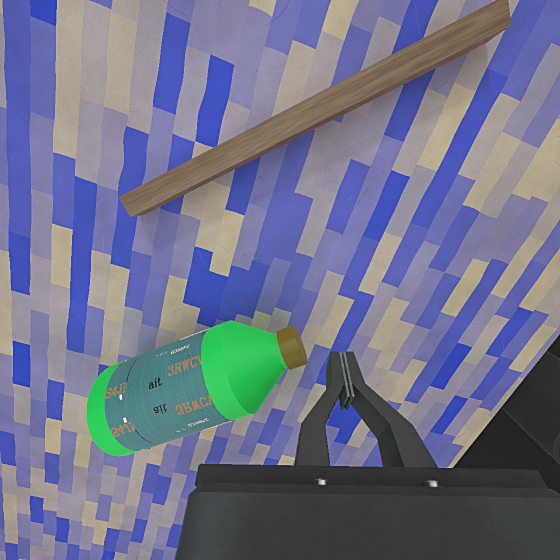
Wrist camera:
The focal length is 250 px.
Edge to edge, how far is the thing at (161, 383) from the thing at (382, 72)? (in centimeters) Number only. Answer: 9.4
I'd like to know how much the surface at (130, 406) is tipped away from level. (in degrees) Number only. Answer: 31
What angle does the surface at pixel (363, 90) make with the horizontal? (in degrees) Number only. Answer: 0
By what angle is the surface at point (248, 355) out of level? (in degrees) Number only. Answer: 54
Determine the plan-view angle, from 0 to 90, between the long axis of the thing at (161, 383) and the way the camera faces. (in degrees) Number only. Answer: 68
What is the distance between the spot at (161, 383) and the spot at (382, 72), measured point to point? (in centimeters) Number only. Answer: 23.4
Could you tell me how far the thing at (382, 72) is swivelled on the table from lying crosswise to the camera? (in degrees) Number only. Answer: 24
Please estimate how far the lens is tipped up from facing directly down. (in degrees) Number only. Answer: 19
